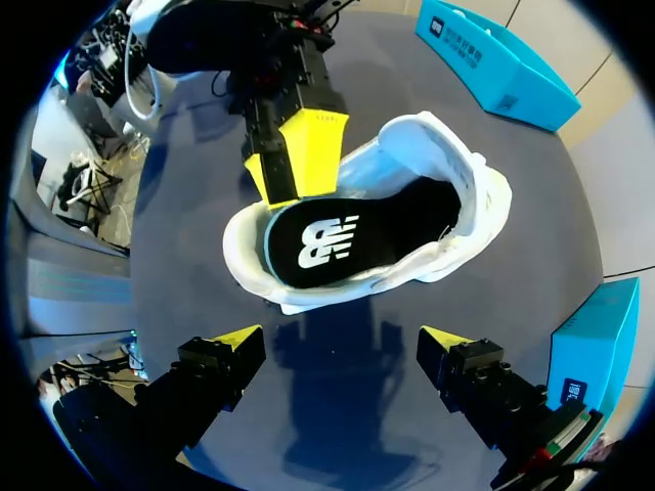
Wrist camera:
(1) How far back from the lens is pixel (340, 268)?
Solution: 156 mm.
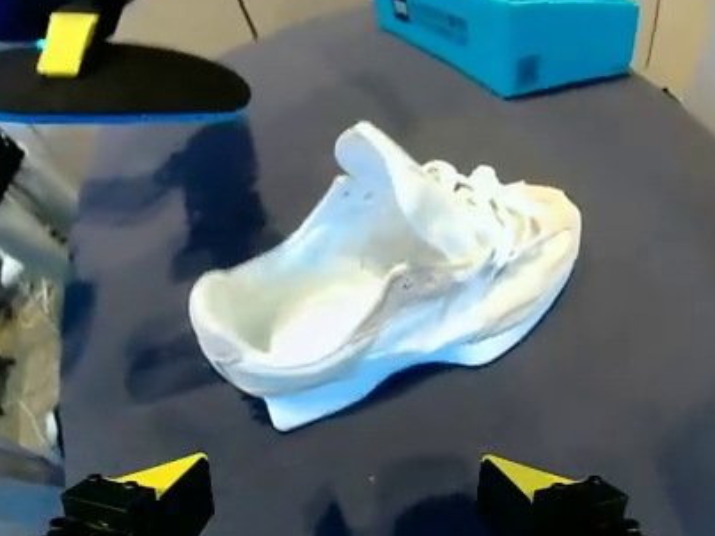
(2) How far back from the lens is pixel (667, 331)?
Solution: 234 mm.
